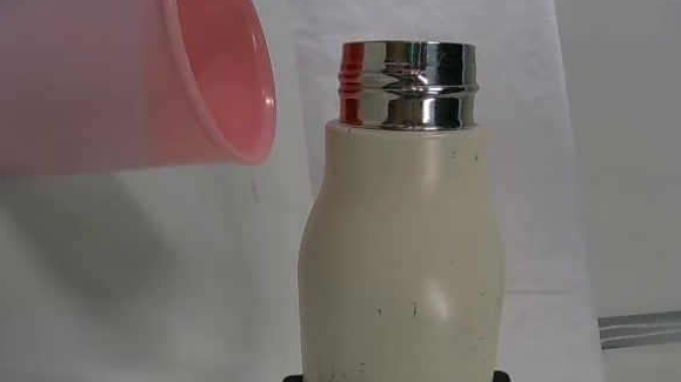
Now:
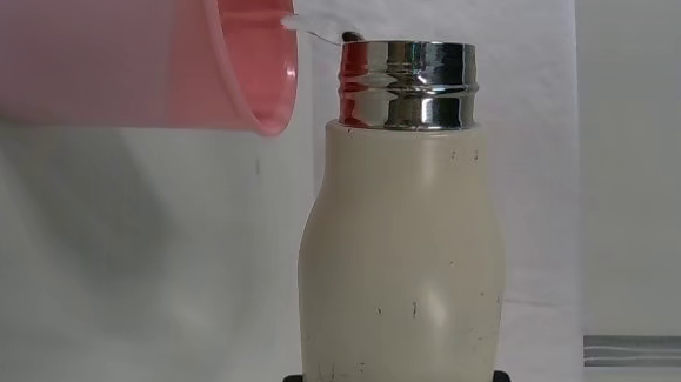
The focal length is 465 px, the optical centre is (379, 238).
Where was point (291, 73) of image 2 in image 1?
[269, 101]
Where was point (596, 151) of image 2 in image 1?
[591, 134]
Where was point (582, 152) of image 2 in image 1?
[577, 136]
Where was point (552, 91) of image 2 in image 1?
[538, 80]
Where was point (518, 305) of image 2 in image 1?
[525, 295]
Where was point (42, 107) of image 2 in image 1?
[35, 161]
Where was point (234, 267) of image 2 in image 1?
[239, 288]
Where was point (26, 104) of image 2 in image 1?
[19, 159]
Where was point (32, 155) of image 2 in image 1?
[30, 206]
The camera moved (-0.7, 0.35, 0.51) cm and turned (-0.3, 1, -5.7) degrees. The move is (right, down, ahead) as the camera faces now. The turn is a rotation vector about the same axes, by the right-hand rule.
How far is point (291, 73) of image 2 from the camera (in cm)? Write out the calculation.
In image 1: (269, 101)
Lens distortion: small
With the camera's turn undone = (269, 101) rotated by (0.3, -1, 5.7) degrees = (275, 87)
Shift in x = 275 - 291 = -16 px
Pixels from centre = 275 - 379 = -104 px
Depth = (focal length · move right - pixels from centre · move ahead) / shift = (465 · (-0.7) - (-104) · 0.51) / (-16) = (-325.5 - (-53.04)) / (-16) = -272.46 / (-16) = 17.0 cm
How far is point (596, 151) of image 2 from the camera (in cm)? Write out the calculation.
In image 1: (591, 134)
Lens distortion: small
With the camera's turn undone = (591, 134) rotated by (0.3, -1, 5.7) degrees = (591, 153)
Shift in x = 591 - 596 = -5 px, too small to triangulate
Estimated depth ≈ 76.2 cm
